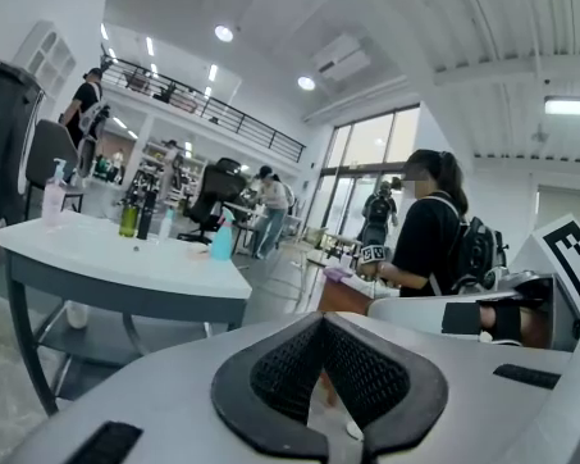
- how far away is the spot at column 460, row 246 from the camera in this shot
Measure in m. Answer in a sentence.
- The camera sees the spot at column 460, row 246 at a depth of 0.51m.
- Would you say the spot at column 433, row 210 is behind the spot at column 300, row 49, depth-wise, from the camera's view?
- no
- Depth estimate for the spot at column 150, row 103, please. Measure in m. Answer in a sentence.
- The z-distance from the camera to the spot at column 150, row 103 is 4.39m.
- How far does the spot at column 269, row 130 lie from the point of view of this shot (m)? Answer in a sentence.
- The distance from the camera to the spot at column 269, row 130 is 6.35m.
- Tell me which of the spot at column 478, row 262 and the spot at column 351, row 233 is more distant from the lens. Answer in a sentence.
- Between the spot at column 478, row 262 and the spot at column 351, row 233, the one lying at greater depth is the spot at column 351, row 233.
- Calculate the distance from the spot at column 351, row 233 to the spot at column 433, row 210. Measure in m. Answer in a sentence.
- The direct distance between the spot at column 351, row 233 and the spot at column 433, row 210 works out to 4.31m.
